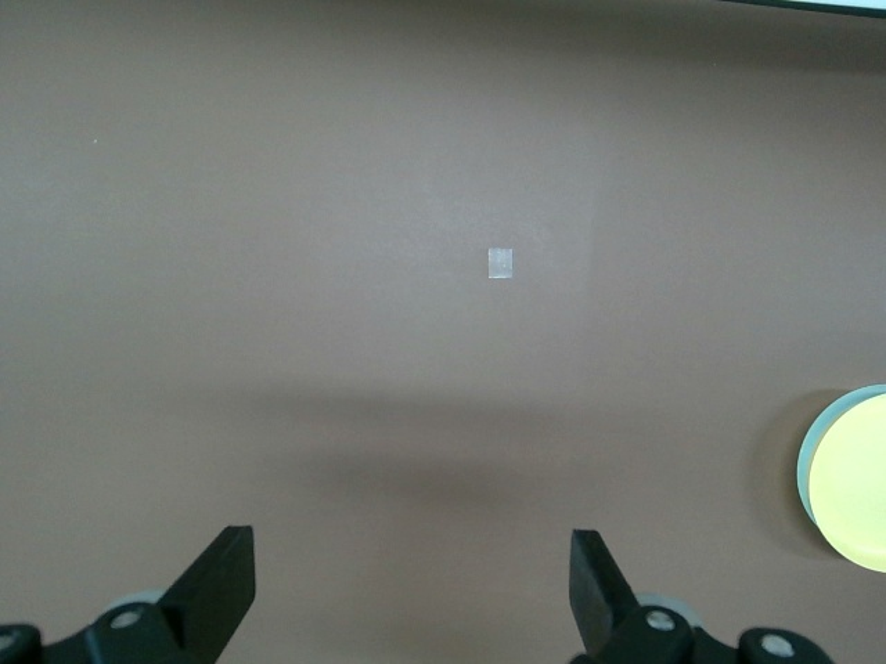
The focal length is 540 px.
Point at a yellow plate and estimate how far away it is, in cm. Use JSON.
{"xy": [859, 483], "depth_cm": 55.0}
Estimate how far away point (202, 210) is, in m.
0.538
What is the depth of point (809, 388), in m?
0.557
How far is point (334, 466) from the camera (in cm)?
55.8
